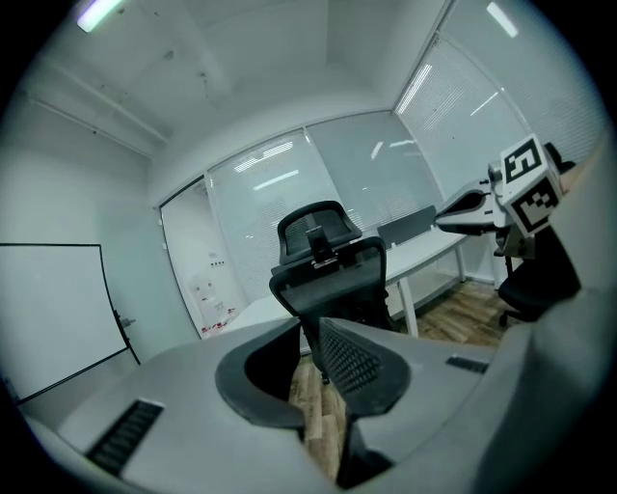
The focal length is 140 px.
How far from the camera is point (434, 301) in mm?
1368

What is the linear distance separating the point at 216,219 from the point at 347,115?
2.044 m

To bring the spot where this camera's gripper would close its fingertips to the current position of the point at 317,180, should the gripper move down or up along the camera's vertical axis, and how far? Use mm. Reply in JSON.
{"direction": "up", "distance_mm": 752}

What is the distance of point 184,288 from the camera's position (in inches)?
63.01

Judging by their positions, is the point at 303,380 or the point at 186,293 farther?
the point at 186,293

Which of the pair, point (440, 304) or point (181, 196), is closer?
point (440, 304)

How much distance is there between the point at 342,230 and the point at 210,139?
220.8 centimetres

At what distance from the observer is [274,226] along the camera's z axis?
4.818 ft

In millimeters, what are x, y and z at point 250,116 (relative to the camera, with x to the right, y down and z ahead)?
(-770, -1736, 1465)

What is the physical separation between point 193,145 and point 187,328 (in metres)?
2.528

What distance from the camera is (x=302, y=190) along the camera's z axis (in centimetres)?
145.9

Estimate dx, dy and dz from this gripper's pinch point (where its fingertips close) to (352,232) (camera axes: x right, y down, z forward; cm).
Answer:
(16.1, -11.1, 43.3)

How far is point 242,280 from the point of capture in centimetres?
148.4

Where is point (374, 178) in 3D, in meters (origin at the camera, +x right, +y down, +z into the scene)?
(0.723, -0.758, 1.427)

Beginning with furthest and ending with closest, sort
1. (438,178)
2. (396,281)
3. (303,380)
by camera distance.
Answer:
(438,178), (303,380), (396,281)

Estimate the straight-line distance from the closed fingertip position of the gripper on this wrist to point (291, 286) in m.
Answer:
0.503

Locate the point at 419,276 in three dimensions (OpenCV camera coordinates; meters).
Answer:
(1.345, 0.354, 1.492)

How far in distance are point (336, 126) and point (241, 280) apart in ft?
6.898

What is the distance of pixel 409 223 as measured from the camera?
1.380 meters

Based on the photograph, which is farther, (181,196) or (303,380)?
(181,196)

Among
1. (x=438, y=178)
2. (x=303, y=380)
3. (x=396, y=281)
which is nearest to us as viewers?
(x=396, y=281)

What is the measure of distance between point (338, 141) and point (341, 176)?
0.460 meters

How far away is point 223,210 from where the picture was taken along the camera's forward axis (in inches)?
58.75

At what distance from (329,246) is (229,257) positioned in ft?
4.472

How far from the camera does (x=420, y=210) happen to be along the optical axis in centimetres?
137.7

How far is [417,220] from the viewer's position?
4.513 ft

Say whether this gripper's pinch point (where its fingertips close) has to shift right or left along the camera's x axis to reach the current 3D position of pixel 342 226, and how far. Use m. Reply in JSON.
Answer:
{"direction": "right", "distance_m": 0.129}
